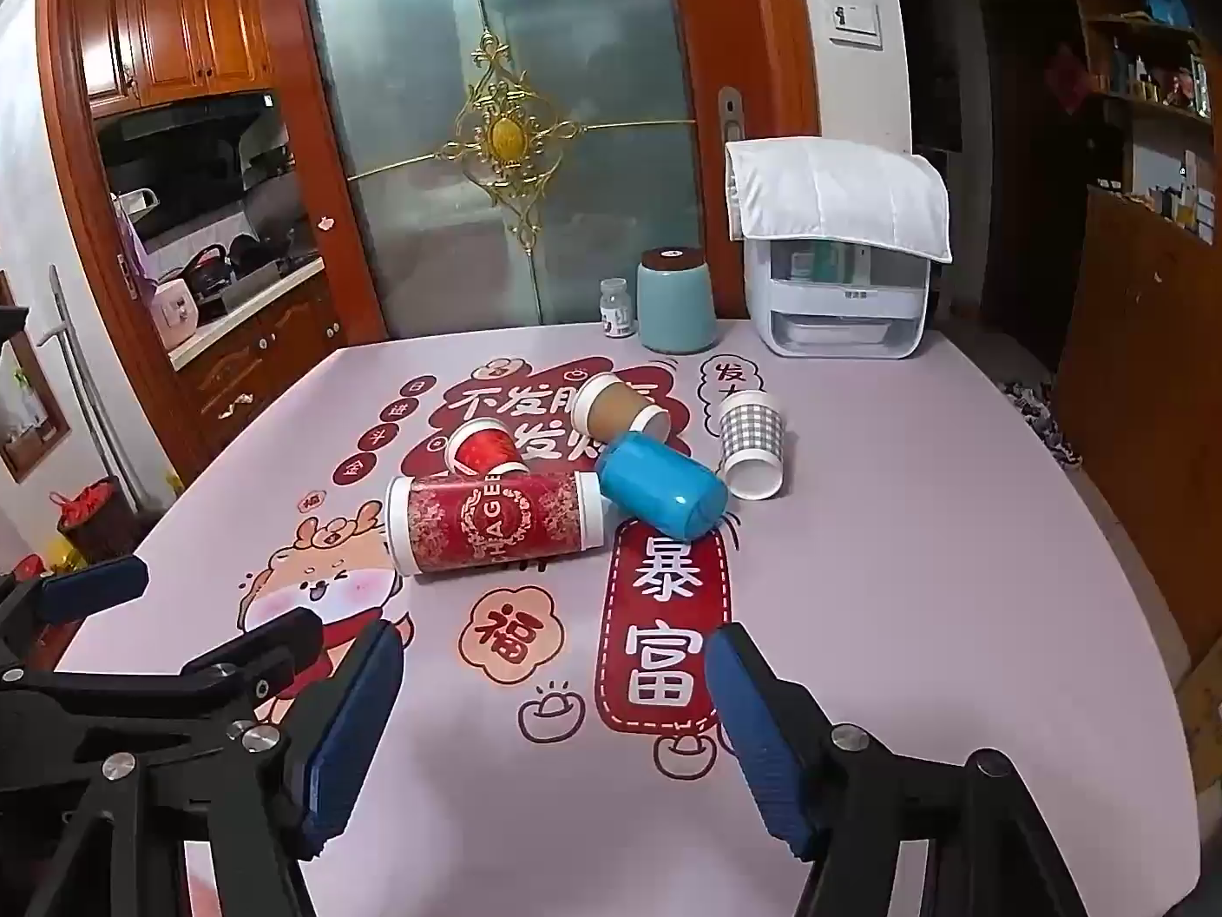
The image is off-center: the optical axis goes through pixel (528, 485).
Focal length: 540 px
Operator: I need the 3D location of the teal canister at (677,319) in the camera's coordinate frame (x forward, y left, z up). What is it in centimeters?
Robot: (69.7, -17.0, 24.7)
Operator: Determine the 3D coordinates of the blue cup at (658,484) in the camera frame, defined as x forward, y left, z up, and express them in centimeters.
Robot: (43.6, -8.6, 1.1)
Operator: Estimate where the small white bottle is relative to the camera in 3D, returning x, y, z in centimeters with axes x forward, y left, z up.
Robot: (79.0, -10.0, 26.9)
